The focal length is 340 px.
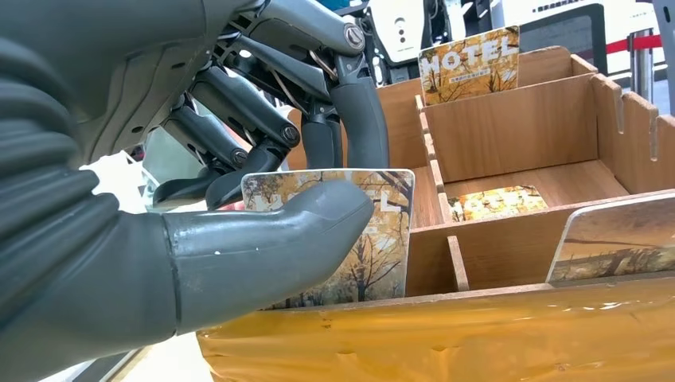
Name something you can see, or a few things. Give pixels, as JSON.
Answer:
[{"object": "room key card", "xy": [374, 239]}]

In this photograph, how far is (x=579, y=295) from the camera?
8.7 centimetres
